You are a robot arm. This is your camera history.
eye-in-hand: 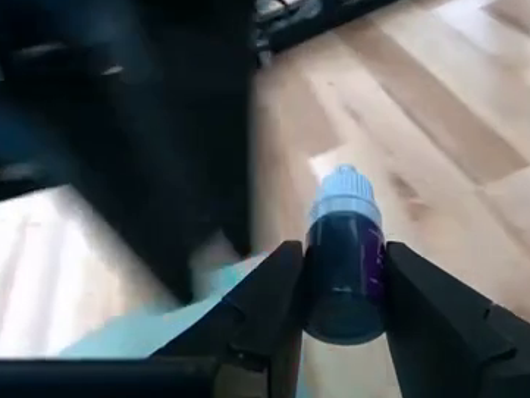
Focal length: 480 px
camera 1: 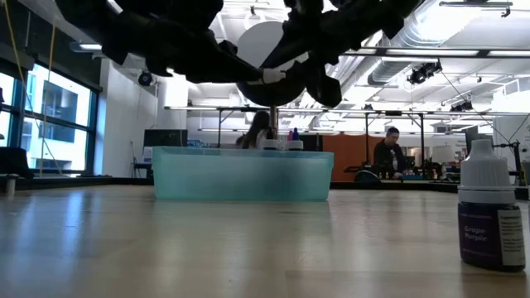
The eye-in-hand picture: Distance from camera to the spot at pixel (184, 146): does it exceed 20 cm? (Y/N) N
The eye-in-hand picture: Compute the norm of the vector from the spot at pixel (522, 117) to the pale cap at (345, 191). 28.2 cm
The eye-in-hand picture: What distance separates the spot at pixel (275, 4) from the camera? 60.0 cm
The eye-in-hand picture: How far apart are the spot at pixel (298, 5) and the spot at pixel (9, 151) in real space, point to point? 50.7 cm
